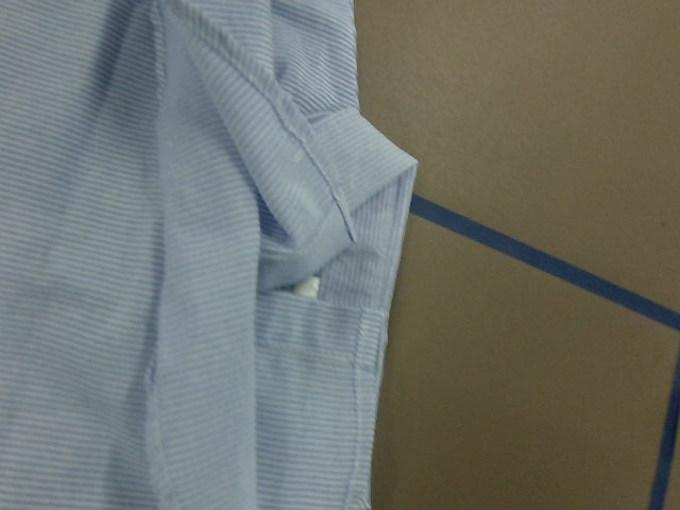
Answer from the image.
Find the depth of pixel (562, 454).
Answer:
10.0 inches from the camera.
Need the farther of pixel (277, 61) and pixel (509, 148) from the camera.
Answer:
Pixel (509, 148), it's more distant.
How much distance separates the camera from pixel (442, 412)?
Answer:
Roughly 9.4 inches from the viewpoint.
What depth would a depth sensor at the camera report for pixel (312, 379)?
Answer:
Approximately 8.4 inches.
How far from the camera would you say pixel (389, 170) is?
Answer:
Somewhere near 9.1 inches.
